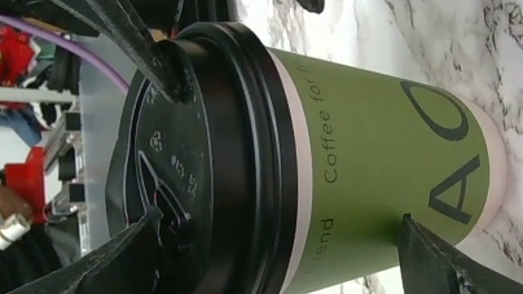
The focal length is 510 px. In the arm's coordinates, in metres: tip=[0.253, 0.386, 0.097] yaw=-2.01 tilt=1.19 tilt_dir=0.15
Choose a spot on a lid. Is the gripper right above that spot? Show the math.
Lid: at (206, 180)
Going straight down, the gripper lands at: (279, 237)
Offset right in the picture ≈ 0.020 m, after correcting for the viewing angle (in raw pixels, the point is left of the landing spot)
Offset up in the picture ≈ 0.017 m
Picture right, in the arm's axes = (cos(yaw), sin(yaw)) = (cos(-2.01), sin(-2.01)) = (-0.425, -0.905)
Picture up, in the arm's axes = (-sin(yaw), cos(yaw)) = (0.905, -0.425)
Move = offset right × picture right + offset up × picture up = 0.020 × (-0.425, -0.905) + 0.017 × (0.905, -0.425) = (0.007, -0.025) m
Goal = tip + move = (0.253, 0.386) + (0.007, -0.025) = (0.260, 0.361) m
Distance to move = √(0.007² + (-0.025)²) = 0.026 m
Lined up (within 0.02 m)? 0.026 ≥ 0.02, so no
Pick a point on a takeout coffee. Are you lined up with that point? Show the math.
Takeout coffee: at (387, 180)
Going straight down, the gripper lands at: (279, 237)
Offset right in the picture ≈ 0.027 m
Offset up in the picture ≈ 0.016 m
Picture right, in the arm's axes = (cos(yaw), sin(yaw)) = (cos(-2.01), sin(-2.01)) = (-0.425, -0.905)
Picture up, in the arm's axes = (-sin(yaw), cos(yaw)) = (0.905, -0.425)
Move = offset right × picture right + offset up × picture up = 0.027 × (-0.425, -0.905) + 0.016 × (0.905, -0.425) = (0.003, -0.031) m
Goal = tip + move = (0.253, 0.386) + (0.003, -0.031) = (0.256, 0.355) m
Distance to move = √(0.003² + (-0.031)²) = 0.031 m
Lined up (within 0.02 m)? 0.031 ≥ 0.02, so no
